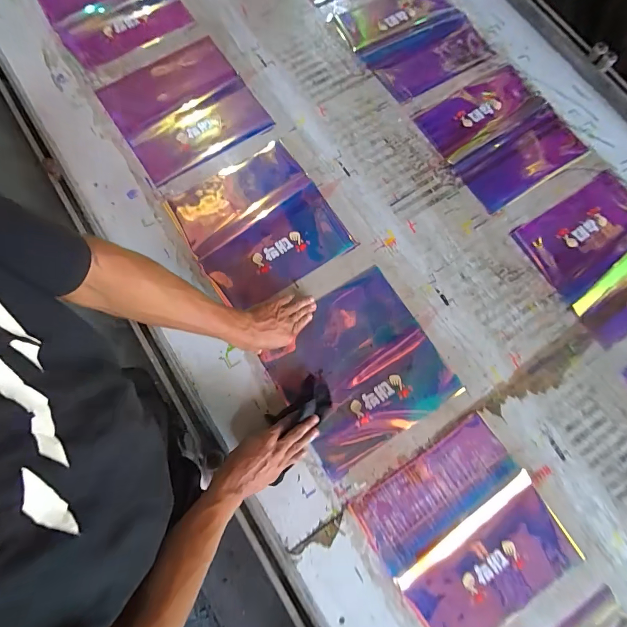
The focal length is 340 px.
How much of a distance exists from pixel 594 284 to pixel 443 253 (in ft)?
1.011

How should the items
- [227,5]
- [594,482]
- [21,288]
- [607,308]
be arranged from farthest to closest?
[227,5]
[607,308]
[594,482]
[21,288]

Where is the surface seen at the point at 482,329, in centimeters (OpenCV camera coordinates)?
(33.6, 3.1, 68.2)

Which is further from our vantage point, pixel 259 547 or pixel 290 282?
pixel 290 282

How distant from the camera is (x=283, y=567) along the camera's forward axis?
22.32 inches

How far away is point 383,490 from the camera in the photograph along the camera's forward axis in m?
0.624

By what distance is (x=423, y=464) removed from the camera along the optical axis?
63.1 centimetres

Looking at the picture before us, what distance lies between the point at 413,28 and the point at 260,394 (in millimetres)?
938

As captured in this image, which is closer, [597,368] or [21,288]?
[21,288]

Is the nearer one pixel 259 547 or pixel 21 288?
pixel 21 288

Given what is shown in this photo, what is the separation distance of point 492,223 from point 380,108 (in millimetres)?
367

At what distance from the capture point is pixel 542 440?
63.3 centimetres

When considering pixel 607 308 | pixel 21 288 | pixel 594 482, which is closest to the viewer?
pixel 21 288

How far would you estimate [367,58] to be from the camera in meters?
0.817

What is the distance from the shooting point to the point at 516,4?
2.805 feet

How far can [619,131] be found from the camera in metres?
0.781

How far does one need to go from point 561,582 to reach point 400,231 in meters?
0.698

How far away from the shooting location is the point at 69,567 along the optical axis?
9.21 inches

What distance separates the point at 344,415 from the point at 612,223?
2.310 ft

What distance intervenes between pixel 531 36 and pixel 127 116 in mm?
987

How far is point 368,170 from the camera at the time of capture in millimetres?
762

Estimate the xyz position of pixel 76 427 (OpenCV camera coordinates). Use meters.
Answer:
(-0.202, 0.097, 0.293)

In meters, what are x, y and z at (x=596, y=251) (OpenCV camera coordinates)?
(0.595, -0.130, 0.721)
